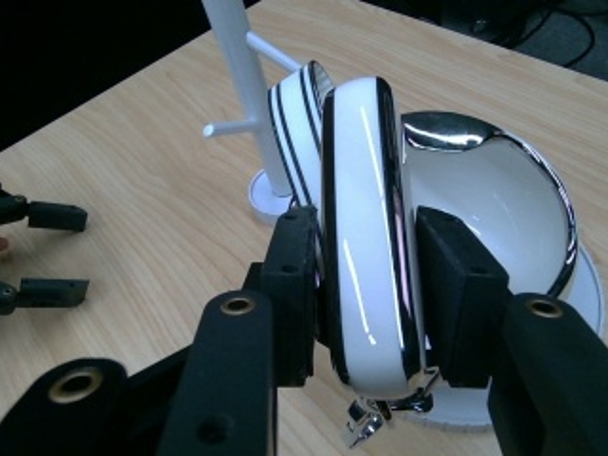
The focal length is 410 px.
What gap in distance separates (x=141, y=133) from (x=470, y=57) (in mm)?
341

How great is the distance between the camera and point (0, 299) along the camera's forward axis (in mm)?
276

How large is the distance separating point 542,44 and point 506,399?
1641 millimetres

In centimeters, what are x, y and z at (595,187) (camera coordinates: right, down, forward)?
(20.9, -2.9, 28.0)

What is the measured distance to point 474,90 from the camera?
368mm

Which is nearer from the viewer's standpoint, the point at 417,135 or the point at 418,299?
the point at 418,299

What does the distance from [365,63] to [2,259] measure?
38.1cm

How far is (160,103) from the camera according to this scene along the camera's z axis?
0.463 meters

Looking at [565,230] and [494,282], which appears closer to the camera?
[494,282]

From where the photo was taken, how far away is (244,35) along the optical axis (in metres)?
0.226

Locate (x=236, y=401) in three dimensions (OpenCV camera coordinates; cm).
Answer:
(-0.8, 2.2, 5.2)

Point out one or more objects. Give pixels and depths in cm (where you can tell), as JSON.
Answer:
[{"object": "shiny cup", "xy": [491, 204], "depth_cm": 21.1}, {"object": "stand", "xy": [238, 67], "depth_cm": 24.0}, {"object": "glossy white band", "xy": [361, 247]}]

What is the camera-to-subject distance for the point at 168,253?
1.083ft

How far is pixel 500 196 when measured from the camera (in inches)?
8.06

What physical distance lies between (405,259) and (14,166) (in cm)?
49.3

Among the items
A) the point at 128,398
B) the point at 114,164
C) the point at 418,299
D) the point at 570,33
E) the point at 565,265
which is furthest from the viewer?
the point at 570,33

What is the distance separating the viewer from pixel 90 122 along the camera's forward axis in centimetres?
47.0

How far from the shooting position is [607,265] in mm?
245
